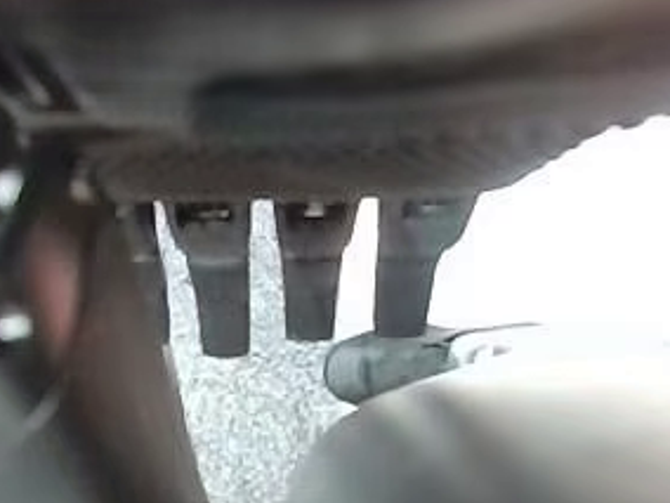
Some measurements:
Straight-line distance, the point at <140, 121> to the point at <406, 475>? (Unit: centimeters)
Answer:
About 8.2 cm
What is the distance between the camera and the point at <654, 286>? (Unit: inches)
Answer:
About 22.7 in
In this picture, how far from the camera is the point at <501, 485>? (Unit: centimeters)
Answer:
About 10.9 cm
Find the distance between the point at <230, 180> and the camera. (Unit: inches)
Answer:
About 2.7 in
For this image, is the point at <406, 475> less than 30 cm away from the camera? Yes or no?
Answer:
Yes
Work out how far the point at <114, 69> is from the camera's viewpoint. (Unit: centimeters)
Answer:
About 4.9 cm
